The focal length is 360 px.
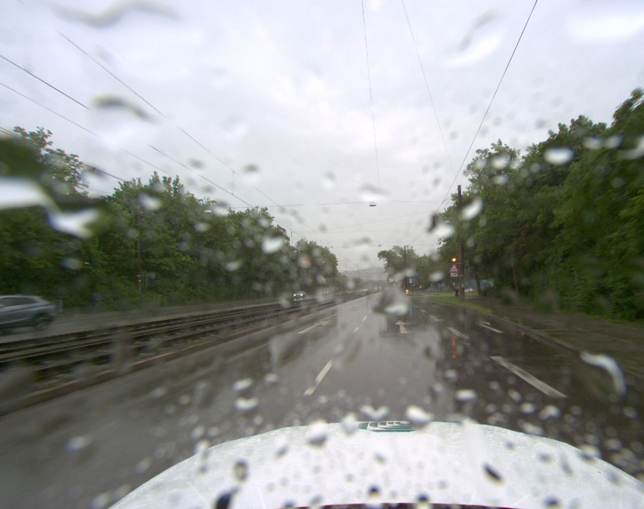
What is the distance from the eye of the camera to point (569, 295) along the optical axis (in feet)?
56.2

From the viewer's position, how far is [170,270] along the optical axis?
150 ft

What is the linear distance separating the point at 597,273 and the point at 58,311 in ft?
82.6

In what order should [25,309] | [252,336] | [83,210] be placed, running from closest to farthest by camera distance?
[252,336] → [25,309] → [83,210]

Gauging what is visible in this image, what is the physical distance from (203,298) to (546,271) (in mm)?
44031

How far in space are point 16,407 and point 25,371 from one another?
3.47m

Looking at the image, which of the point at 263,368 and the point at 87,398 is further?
the point at 263,368

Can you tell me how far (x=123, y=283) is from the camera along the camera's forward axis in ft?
130

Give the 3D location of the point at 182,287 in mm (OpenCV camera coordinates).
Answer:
(-16761, 4292, 47904)

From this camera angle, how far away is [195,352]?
9273 millimetres

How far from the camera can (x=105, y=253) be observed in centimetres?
3958

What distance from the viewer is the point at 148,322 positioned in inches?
716

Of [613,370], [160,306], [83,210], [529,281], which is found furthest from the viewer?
[160,306]

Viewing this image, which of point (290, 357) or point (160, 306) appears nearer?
point (290, 357)

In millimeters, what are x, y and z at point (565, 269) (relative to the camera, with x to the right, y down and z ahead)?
(13495, 794, 17776)

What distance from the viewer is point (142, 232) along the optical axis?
46.1m

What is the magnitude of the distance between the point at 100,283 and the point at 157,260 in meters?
9.05

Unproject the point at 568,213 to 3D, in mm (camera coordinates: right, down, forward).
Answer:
(11216, -1845, 14771)

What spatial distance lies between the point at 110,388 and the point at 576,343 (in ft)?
33.2

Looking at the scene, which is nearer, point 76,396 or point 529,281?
point 76,396

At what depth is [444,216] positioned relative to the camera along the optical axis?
178ft

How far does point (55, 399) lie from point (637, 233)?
1468cm

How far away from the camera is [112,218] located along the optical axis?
38.9 metres
